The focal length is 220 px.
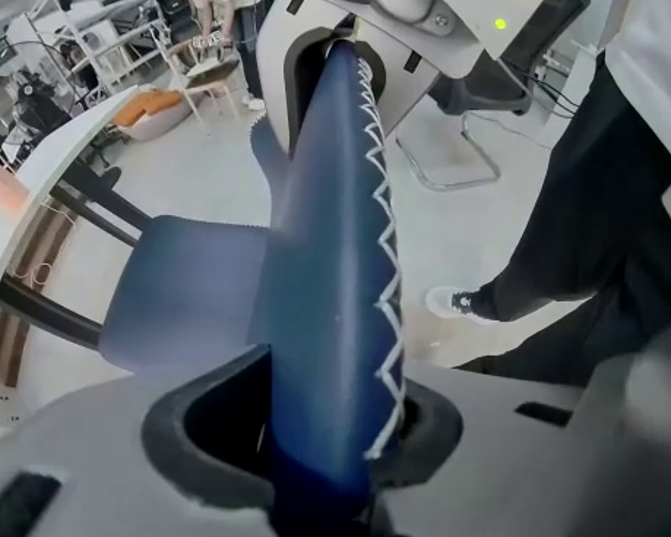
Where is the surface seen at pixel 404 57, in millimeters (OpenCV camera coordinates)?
(41, -106, 84)

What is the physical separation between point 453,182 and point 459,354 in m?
0.840

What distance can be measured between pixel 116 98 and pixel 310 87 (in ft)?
1.687

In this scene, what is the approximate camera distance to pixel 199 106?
1573mm

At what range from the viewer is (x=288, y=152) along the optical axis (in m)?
0.147

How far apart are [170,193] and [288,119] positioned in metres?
1.487

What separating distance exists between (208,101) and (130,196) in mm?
1274

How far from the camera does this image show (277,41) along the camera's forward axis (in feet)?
0.265

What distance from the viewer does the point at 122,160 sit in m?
1.371

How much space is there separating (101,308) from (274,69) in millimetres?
1468

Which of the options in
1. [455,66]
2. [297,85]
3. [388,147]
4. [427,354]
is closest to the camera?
[455,66]

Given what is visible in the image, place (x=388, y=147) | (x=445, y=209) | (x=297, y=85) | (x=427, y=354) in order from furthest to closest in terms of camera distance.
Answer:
(x=388, y=147), (x=445, y=209), (x=427, y=354), (x=297, y=85)

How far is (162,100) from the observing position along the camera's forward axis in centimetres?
125.0

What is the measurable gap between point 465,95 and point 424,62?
86.2 cm

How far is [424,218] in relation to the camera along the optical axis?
99.8cm

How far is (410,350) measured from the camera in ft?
2.596

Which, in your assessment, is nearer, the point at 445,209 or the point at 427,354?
the point at 427,354

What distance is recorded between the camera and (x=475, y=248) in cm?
93.6

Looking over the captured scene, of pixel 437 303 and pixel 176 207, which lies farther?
pixel 176 207

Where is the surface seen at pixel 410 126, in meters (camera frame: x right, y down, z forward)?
(0.521, -0.908, 1.264)

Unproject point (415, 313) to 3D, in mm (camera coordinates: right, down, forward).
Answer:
(307, 175, 843)

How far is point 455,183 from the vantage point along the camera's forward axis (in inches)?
42.13

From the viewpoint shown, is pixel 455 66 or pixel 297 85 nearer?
pixel 455 66
